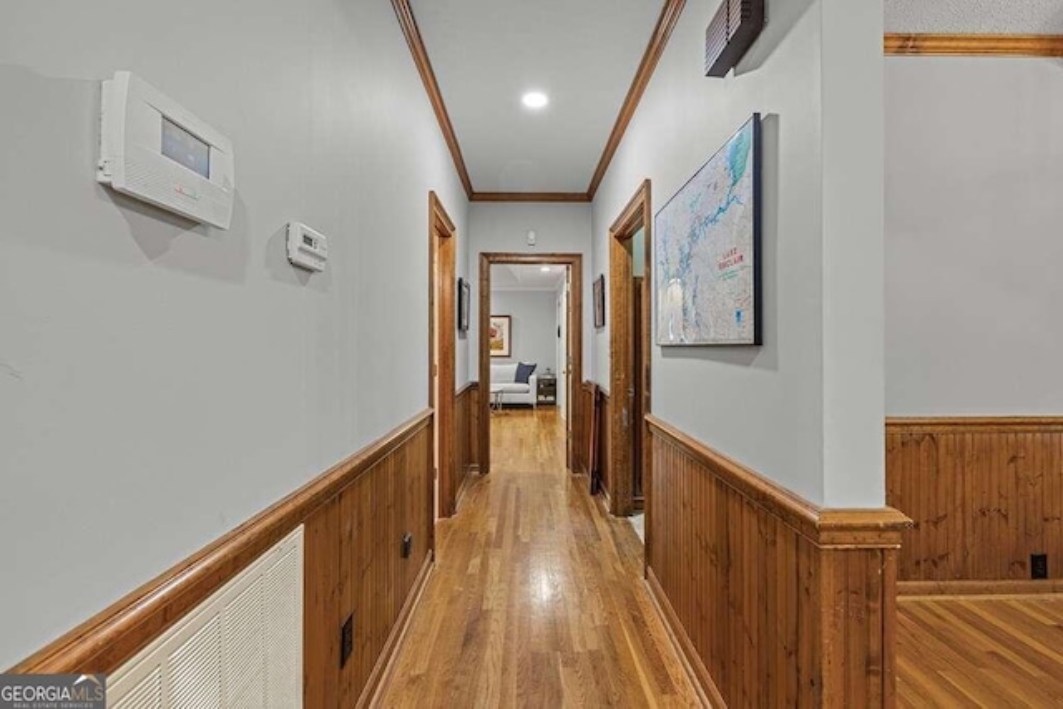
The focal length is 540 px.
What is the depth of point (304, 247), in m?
1.263
